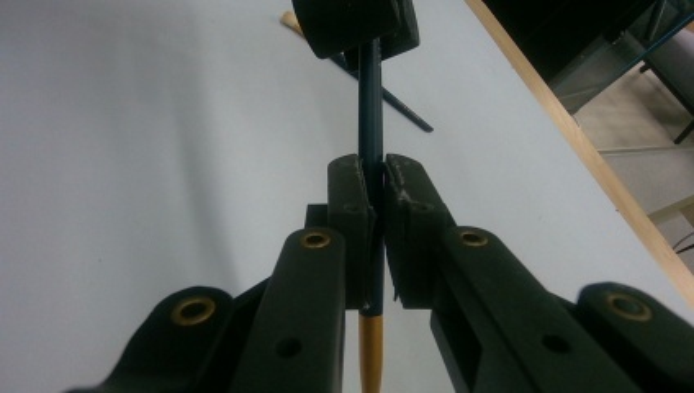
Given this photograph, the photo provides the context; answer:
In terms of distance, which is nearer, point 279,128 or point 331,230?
point 331,230

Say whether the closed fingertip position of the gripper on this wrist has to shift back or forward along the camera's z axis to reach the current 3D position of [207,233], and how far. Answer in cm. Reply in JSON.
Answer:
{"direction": "forward", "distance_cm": 7.0}

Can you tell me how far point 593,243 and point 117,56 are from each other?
0.39 m

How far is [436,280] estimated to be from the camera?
0.08 metres

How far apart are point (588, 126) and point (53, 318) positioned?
2552mm

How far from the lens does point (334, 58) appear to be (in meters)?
0.29

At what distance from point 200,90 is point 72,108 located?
0.07m

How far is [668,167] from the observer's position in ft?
7.40

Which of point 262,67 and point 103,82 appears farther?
point 262,67

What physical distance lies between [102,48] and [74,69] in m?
0.02

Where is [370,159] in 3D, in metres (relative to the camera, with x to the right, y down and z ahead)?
(0.007, -0.011, 0.104)

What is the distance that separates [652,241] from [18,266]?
536 mm

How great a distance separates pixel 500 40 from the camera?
1.663ft

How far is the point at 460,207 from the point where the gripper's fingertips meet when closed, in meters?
0.17

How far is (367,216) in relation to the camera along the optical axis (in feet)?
0.27

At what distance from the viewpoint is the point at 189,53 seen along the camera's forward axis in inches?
9.42

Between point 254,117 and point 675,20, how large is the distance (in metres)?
1.94

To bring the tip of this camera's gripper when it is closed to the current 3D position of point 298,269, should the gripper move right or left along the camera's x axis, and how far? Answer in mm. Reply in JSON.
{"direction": "left", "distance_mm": 18}

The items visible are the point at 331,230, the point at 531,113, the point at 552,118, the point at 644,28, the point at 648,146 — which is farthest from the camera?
the point at 648,146

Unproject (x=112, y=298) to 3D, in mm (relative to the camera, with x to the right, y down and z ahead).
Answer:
(-101, 44, 152)

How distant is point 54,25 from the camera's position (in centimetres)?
21.0

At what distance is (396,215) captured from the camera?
8.5 cm

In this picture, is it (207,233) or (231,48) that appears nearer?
(207,233)

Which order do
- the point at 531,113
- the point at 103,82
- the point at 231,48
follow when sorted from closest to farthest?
the point at 103,82, the point at 231,48, the point at 531,113

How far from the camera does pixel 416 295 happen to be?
0.264 feet

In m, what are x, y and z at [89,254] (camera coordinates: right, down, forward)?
(-0.114, 0.026, 0.157)

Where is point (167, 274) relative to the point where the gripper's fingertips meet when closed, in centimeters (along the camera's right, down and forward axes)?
(-9.2, 3.0, 5.3)
